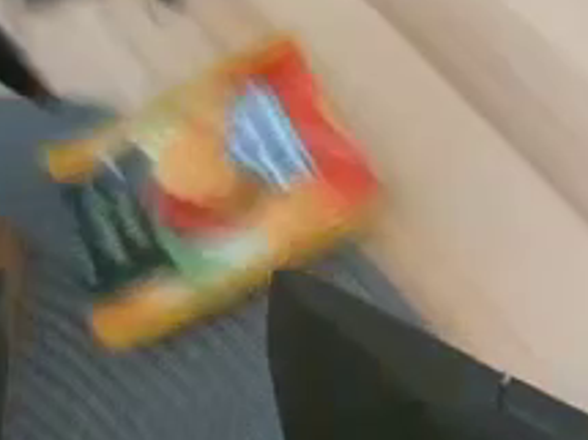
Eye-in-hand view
At what distance from the camera does point [12, 277] appear, in mm?
=> ~235 millimeters
What's the range from the camera to point [496, 179], in mm?
=> ~214 millimeters
i need the depth for point [25, 179]
Report lengths in mm.
=> ~249 millimeters
Tell me the distance between the camera and point [69, 400]. Report lengths in mm.
=> ~221 millimeters
I need to know if point [504, 58] is closer than 460 millimeters to the camera.
=> yes
I want to know how far point [116, 386] is from the camera. Report lengths in mm.
=> ~219 millimeters
Kindly provide the distance between point [496, 179] and point [69, 400]. Report lengths in mm.
=> ~114 millimeters
At what distance from the camera does point [586, 228] appear, in mm?
=> ~205 millimeters
